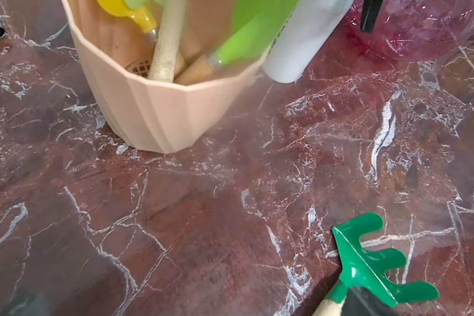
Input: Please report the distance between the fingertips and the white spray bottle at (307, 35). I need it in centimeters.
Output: Around 25.7 cm to the white spray bottle at (307, 35).
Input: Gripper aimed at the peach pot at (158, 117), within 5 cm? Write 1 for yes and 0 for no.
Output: 1
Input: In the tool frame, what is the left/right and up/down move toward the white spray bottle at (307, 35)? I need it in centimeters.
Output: In the gripper's own frame, pointing the fingers straight at the white spray bottle at (307, 35) calls for a shift of 10.7 cm right and 2.6 cm up.
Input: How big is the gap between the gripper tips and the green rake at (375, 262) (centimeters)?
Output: It measures 22.8 cm.
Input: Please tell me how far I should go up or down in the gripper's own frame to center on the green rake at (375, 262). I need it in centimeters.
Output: For the arm to point straight at the green rake at (375, 262), its up/down shift in the tool frame is 12.3 cm down.
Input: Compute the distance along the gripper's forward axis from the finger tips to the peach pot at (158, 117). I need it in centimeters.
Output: About 11.5 cm.
